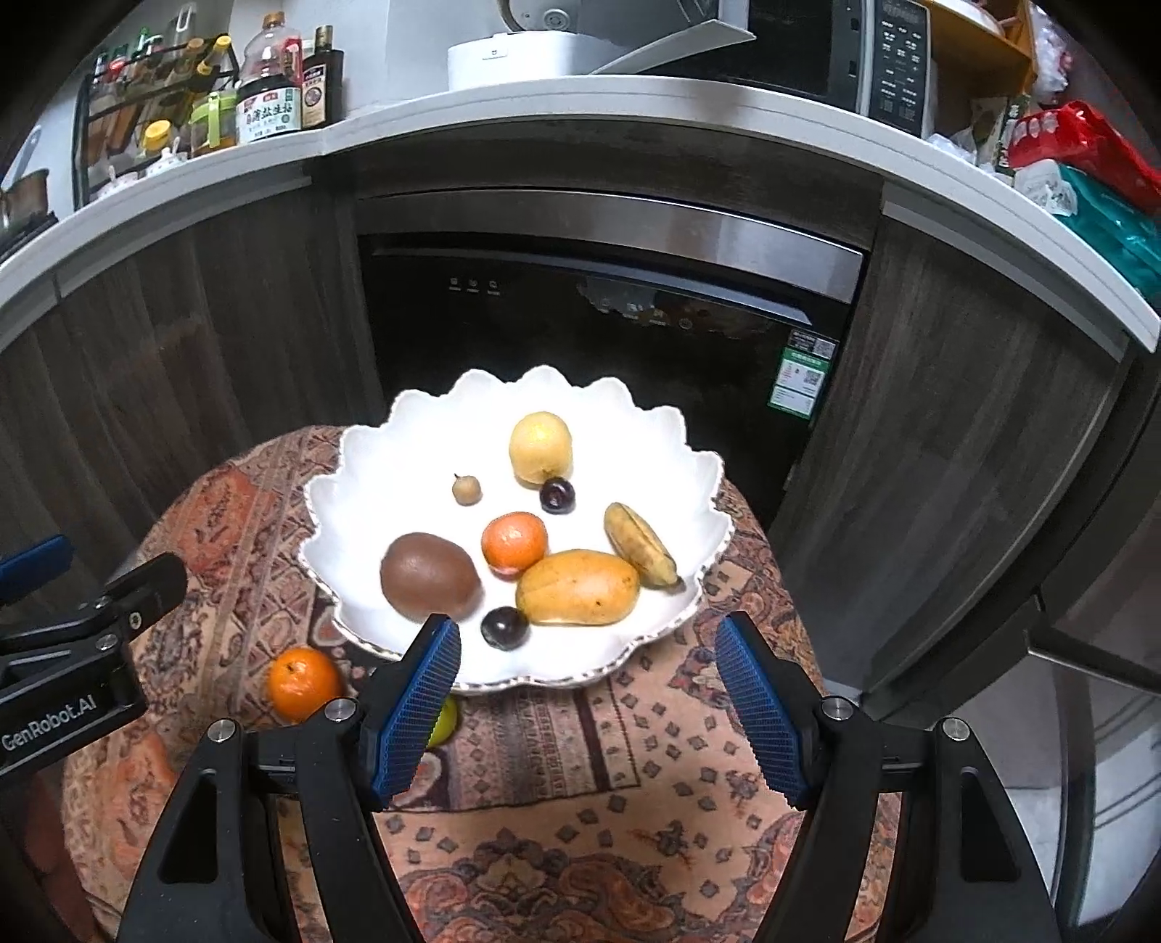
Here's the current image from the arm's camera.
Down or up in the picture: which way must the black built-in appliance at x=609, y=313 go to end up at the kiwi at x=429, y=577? Down
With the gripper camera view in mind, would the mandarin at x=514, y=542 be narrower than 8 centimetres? Yes
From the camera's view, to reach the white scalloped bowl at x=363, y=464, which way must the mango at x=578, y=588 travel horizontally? Left
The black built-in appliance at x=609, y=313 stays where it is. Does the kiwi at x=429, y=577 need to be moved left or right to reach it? Right
